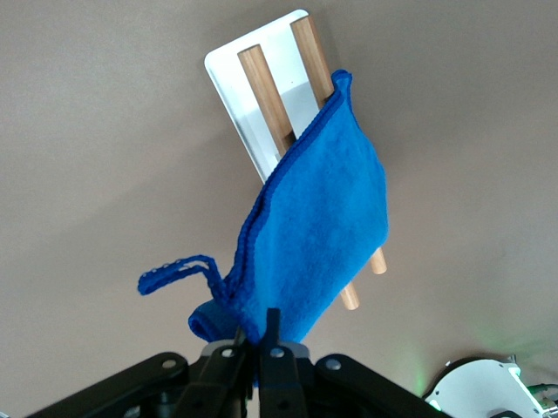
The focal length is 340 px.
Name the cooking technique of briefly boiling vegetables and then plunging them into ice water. Blanching
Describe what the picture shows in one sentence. A blue cloth is draped over a small rack with two wooden rods on a white base, with a black gripper at the bottom edge and part of a white device in the lower right corner.
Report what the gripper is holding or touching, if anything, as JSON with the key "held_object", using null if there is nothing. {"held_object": "blue cloth"}
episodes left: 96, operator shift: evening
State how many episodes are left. 96 episodes
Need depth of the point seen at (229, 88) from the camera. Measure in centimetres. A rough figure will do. 32 centimeters
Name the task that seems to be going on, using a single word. Hanging
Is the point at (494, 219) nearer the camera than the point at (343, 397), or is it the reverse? The point at (343, 397)
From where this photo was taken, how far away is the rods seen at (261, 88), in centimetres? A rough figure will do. 21 centimeters
